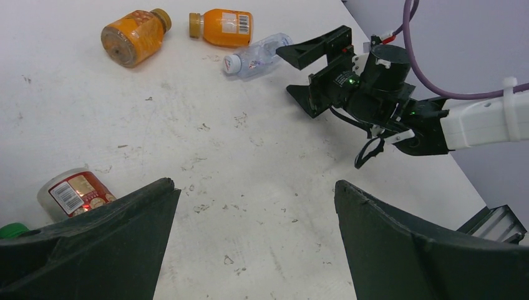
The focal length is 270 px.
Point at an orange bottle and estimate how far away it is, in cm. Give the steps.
Pixel: (224, 26)
Endpoints: (189, 25), (252, 29)
Size in the image = √((252 − 189)² + (29 − 25)²) = 63 px
True size ≈ 11.5 cm
Depth = focal length × true size ÷ size in the image = 270 × 11.5 ÷ 63 = 49.3 cm
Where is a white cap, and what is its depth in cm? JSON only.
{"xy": [232, 59], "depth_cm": 47.5}
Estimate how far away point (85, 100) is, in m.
0.384
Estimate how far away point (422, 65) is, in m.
0.733
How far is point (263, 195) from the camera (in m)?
0.424
